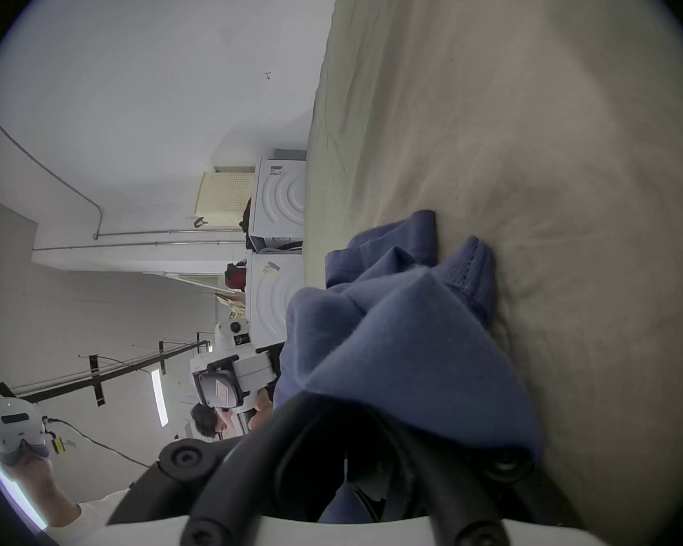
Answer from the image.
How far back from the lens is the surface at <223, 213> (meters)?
1.54 metres.
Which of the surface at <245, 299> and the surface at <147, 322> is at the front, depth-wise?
The surface at <245, 299>.
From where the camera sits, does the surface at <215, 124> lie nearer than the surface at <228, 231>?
Yes.
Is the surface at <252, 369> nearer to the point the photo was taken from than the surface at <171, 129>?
Yes.
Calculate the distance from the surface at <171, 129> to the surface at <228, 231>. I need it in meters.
1.23 metres.
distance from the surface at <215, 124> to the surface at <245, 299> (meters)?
1.15 metres.
